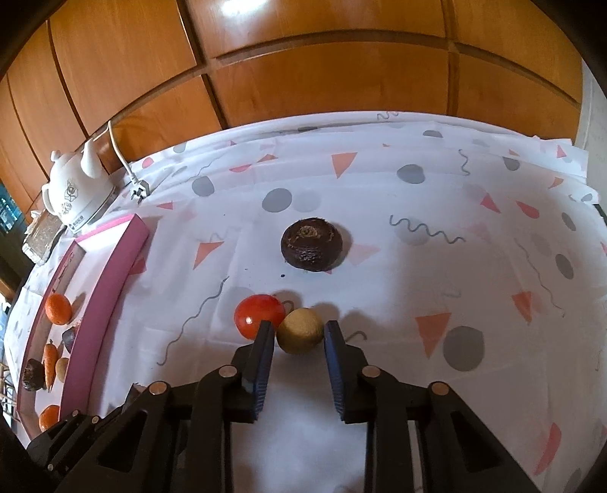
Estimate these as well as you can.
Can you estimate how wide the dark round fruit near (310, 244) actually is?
~4.3 centimeters.
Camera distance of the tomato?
~13.0 centimeters.
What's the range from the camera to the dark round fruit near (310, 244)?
~15.6 centimeters.
